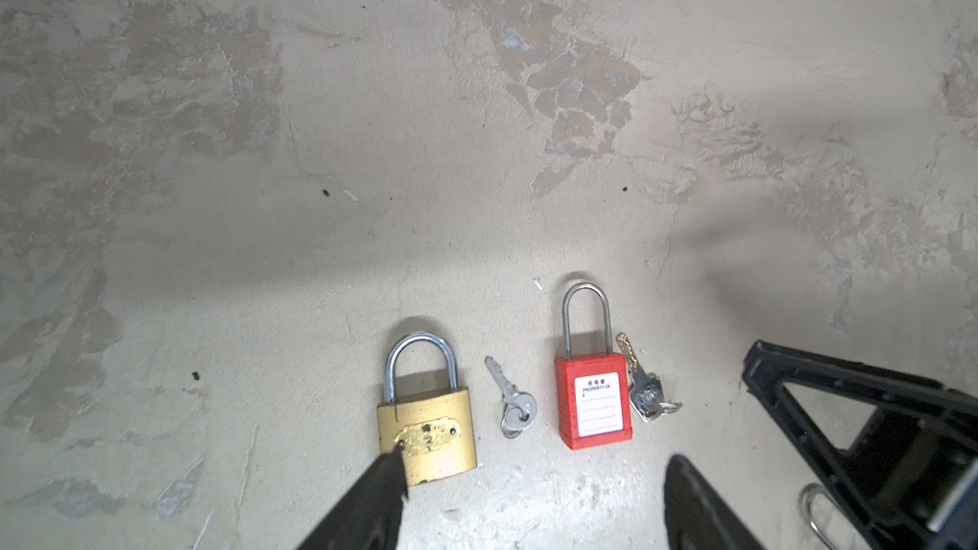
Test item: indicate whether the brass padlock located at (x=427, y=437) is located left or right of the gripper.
left

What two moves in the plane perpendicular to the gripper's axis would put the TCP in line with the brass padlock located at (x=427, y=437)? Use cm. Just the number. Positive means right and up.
[-5.3, -8.7]

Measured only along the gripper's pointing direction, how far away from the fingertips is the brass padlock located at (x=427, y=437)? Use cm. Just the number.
8.5

